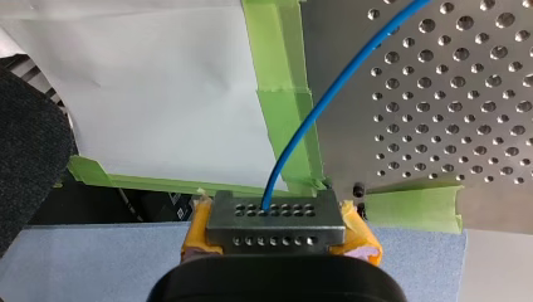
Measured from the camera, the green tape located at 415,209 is 12.8 in away.
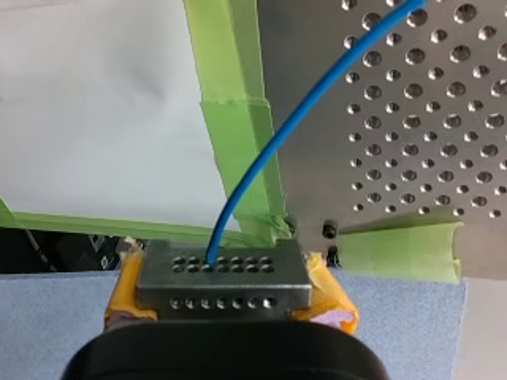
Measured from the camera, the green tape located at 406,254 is 12.7 in away.
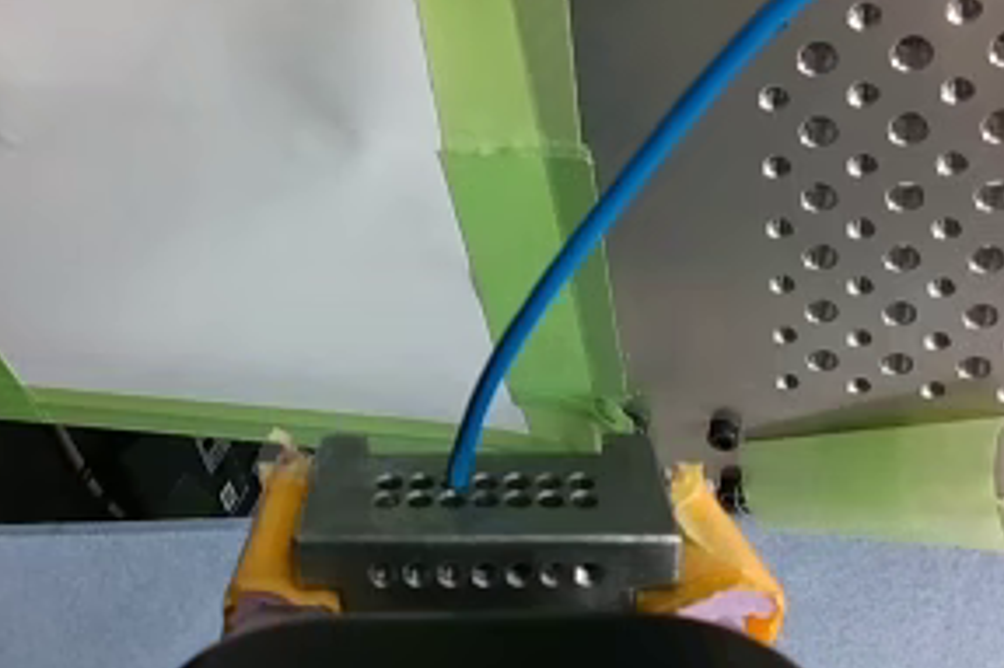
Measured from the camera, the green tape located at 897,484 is 12.7 in away.
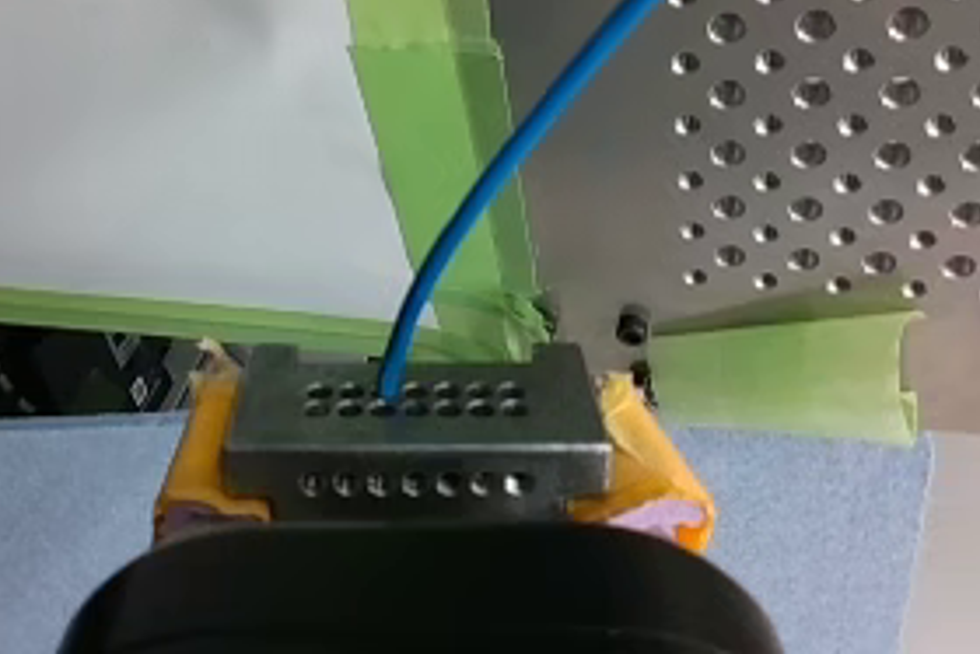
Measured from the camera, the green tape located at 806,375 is 12.7 in away.
